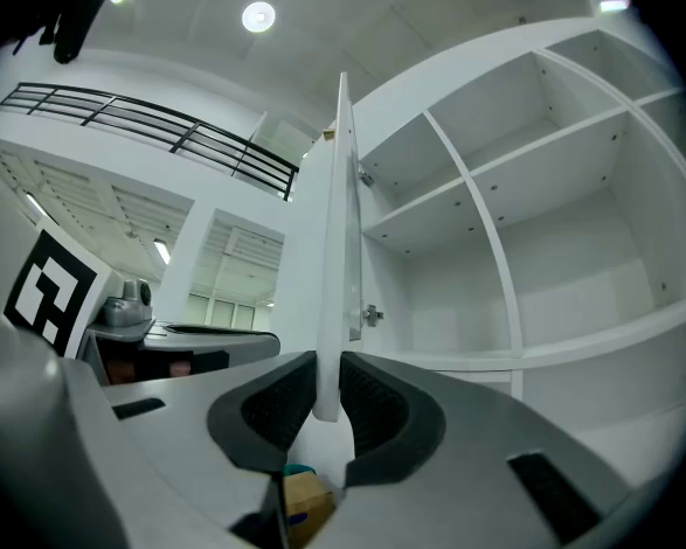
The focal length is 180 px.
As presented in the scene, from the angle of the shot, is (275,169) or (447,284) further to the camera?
(275,169)

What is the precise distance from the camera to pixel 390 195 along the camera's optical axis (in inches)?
25.65

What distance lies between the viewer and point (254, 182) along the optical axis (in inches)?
76.81

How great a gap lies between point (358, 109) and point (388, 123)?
32.16 inches

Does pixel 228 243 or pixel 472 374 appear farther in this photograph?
pixel 228 243

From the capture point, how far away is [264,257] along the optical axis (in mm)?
2633

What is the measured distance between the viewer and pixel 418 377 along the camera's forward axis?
0.07 meters

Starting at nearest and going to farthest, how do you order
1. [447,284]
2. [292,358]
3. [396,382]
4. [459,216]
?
1. [396,382]
2. [292,358]
3. [459,216]
4. [447,284]

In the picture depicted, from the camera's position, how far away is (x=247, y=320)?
5638 mm

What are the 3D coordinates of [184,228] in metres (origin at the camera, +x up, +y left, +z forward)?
(0.392, 1.365, 1.163)

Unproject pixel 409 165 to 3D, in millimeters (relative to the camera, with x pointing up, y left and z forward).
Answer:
(398, -249, 568)

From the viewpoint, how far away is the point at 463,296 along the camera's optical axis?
43.7 cm

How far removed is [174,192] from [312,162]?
5.154ft

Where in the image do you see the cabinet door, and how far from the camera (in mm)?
(335, 268), 118 mm

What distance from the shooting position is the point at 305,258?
133.0cm

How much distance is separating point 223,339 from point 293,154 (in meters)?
3.96

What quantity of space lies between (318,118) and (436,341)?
161.14 inches

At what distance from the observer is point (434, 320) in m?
0.48
